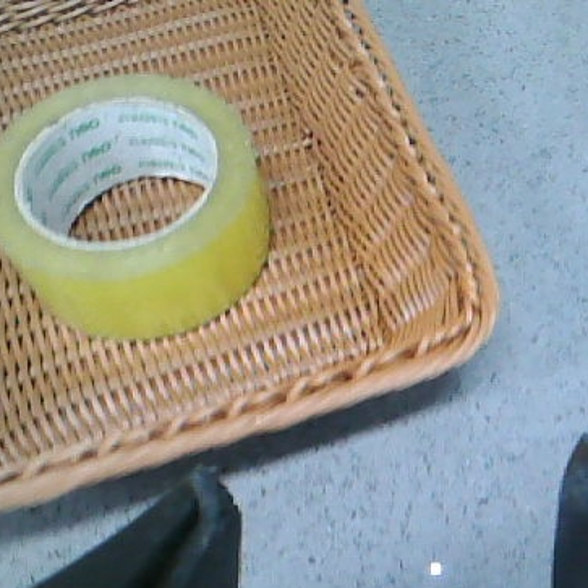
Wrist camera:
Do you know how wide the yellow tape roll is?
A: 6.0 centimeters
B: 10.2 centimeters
B

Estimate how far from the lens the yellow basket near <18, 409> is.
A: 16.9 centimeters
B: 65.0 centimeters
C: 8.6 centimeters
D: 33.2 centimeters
D

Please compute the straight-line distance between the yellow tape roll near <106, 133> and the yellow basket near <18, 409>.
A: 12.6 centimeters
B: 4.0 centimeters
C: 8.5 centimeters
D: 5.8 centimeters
A

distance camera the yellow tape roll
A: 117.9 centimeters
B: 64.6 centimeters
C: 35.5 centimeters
C

